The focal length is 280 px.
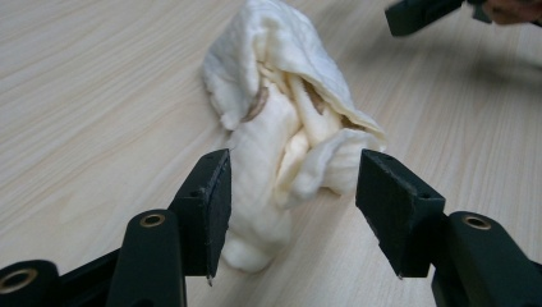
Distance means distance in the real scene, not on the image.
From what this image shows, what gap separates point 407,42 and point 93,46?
28.0cm

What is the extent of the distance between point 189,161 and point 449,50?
0.881ft

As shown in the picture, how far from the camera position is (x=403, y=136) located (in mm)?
202

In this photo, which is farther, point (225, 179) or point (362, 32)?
point (362, 32)

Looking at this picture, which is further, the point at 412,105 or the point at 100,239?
the point at 412,105

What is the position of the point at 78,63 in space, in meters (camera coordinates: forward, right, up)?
(0.207, -0.145, 0.068)

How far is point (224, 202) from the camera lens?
0.090m

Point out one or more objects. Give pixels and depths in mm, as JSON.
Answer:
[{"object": "crumpled cream cloth", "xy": [288, 128], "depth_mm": 148}]

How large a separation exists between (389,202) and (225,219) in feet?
0.169

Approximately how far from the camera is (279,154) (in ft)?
0.466

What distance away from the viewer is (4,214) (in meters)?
0.142

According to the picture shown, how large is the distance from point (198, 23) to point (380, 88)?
0.558ft

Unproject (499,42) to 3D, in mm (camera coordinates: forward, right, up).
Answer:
(288, 239, 116)

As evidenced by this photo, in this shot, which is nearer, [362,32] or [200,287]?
[200,287]

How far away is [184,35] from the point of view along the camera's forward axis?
0.239m

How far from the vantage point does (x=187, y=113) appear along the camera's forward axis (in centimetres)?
19.2

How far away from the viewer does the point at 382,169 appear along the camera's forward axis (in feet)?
0.276

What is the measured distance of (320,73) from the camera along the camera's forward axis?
0.162 metres
